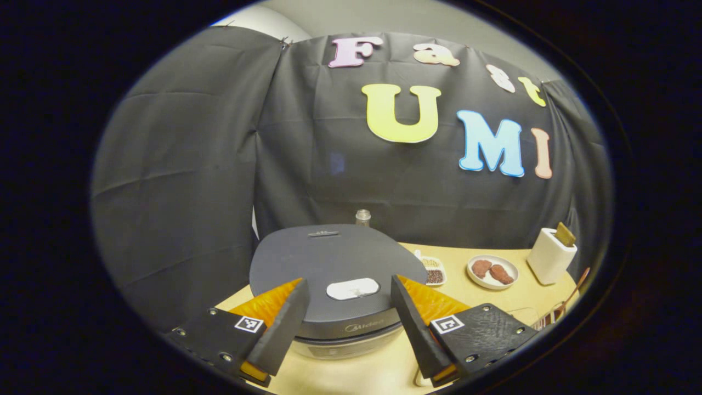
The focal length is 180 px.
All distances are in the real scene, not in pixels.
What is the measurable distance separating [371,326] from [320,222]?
691mm

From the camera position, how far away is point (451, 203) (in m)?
0.65

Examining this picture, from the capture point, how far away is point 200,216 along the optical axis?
52.9cm

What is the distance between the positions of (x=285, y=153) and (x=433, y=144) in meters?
0.65

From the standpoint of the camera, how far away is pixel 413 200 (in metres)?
0.69

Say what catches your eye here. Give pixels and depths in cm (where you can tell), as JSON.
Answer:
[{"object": "rice cooker", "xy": [335, 275], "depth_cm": 15.7}, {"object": "wooden desk", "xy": [510, 298]}]

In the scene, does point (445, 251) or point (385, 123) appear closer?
point (445, 251)

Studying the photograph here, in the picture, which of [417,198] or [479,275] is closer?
[479,275]

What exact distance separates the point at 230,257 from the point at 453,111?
126.1cm

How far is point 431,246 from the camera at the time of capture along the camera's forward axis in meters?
0.62

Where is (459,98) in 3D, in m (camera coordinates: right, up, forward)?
(0.490, 0.515, 0.551)

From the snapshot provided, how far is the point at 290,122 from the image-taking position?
2.360 feet

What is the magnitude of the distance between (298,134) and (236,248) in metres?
0.68

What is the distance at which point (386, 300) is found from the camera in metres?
0.13

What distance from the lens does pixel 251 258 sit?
29.65 inches

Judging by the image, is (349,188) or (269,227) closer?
(349,188)

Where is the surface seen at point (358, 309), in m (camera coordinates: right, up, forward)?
(0.007, -0.102, 0.116)

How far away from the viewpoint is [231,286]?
626mm
